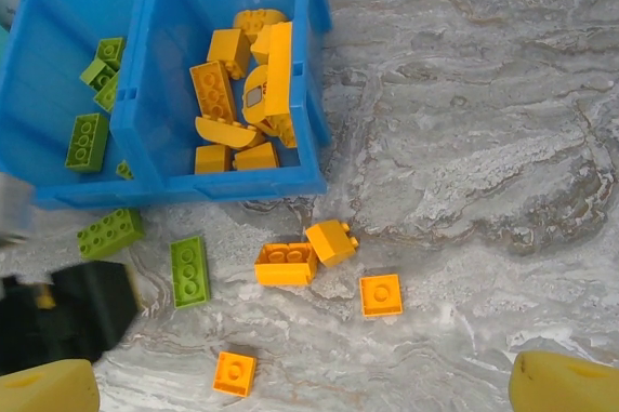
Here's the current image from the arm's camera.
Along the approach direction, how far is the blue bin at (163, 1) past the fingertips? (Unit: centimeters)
36.8 centimeters.
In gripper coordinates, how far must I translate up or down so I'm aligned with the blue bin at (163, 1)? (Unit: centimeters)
Up: 8.6 centimeters.
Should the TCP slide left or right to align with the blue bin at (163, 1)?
Left.
